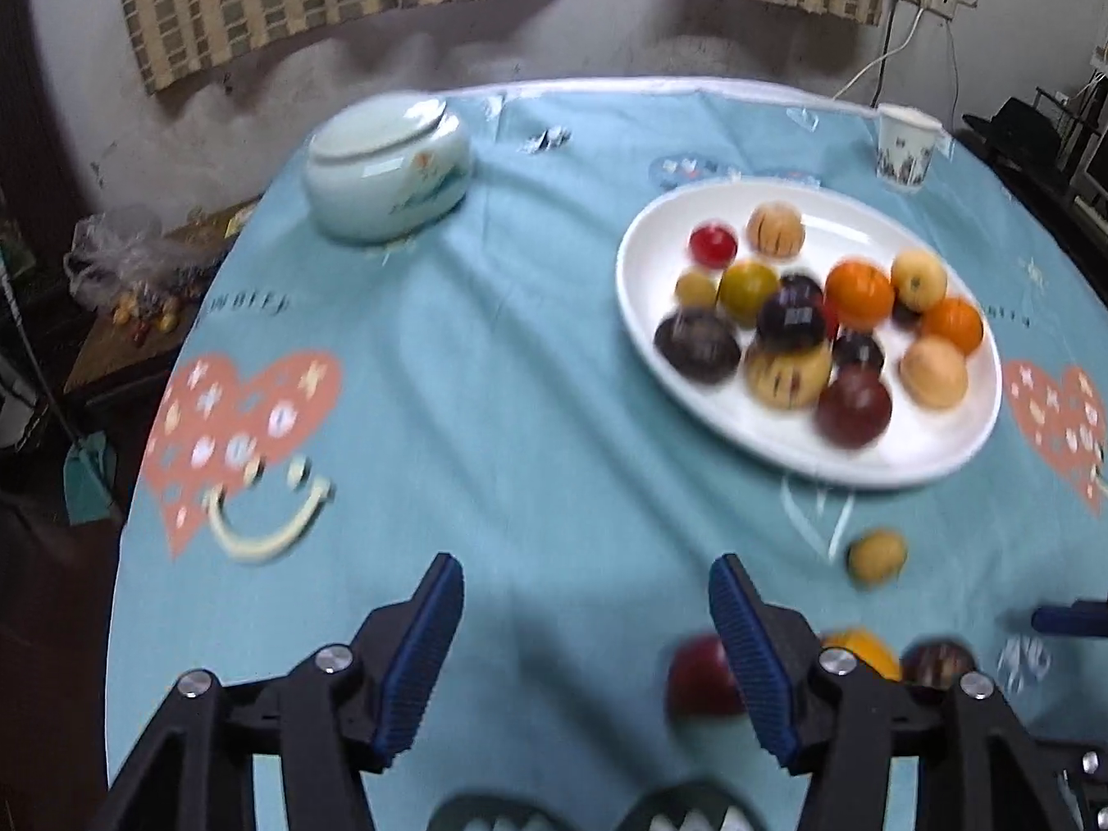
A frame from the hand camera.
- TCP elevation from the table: 8cm
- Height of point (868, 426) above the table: 3cm
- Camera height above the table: 21cm
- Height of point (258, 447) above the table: 0cm
